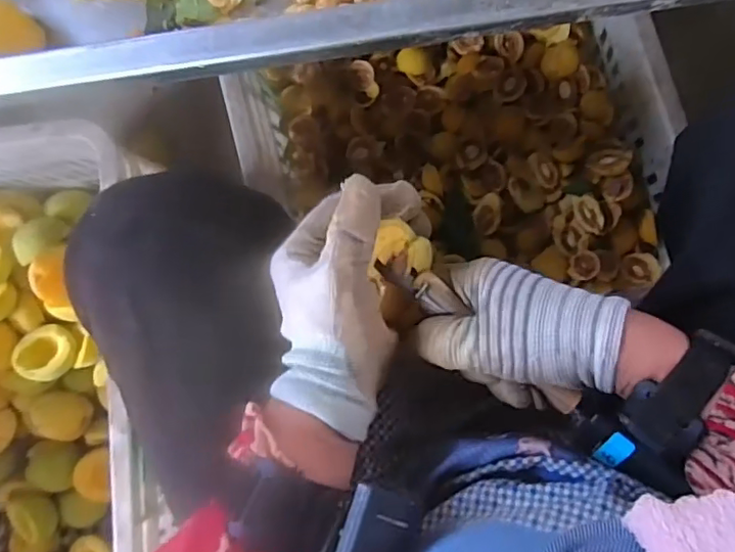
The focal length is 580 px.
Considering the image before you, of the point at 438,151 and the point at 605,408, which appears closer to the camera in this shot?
the point at 605,408

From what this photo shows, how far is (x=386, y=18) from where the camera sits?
0.966 feet

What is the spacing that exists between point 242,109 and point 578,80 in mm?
311

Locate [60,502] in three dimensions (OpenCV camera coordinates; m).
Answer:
(-0.381, 0.284, 0.800)

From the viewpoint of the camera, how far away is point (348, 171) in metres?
0.583

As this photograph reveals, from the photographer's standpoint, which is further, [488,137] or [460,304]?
[488,137]

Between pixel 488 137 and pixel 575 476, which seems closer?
pixel 575 476

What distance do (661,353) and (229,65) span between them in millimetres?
270

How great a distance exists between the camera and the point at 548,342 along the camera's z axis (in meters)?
0.289

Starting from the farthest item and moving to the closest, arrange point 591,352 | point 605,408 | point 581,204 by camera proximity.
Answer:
1. point 581,204
2. point 605,408
3. point 591,352

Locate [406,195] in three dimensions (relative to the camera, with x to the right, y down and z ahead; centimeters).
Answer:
(2.3, -4.6, 32.3)

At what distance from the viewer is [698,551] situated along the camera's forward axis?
0.604 feet

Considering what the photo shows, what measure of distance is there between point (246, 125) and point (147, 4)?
0.139 metres

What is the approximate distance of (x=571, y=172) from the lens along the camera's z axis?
1.747 feet

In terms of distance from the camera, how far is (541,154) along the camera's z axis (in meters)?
0.545

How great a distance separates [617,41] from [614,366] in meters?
0.346

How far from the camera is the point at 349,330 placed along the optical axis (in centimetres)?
29.9

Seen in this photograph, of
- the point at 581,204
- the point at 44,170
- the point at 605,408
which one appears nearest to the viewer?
the point at 605,408

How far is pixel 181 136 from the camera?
0.856 metres

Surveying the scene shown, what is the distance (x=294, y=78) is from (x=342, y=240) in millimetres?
352

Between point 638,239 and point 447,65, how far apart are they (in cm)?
26.0

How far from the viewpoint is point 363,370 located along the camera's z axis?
0.309 meters

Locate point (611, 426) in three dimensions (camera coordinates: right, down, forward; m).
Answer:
(0.139, 0.084, 0.317)
